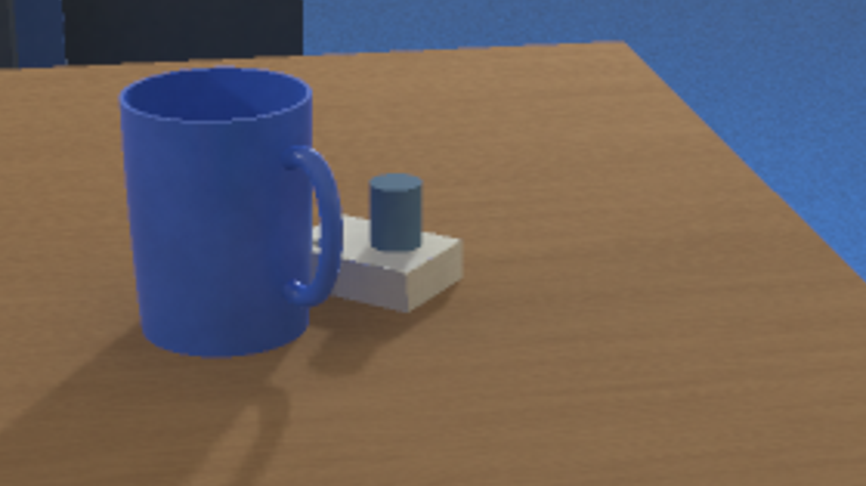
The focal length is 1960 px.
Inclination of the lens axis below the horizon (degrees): 21
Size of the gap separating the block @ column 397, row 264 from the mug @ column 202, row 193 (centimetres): 1.3
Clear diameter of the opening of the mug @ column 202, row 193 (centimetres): 8.2
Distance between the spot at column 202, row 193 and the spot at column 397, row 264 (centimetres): 12.1
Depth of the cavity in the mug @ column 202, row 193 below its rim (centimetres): 10.8
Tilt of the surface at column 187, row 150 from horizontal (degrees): 89
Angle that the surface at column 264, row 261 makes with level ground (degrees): 87
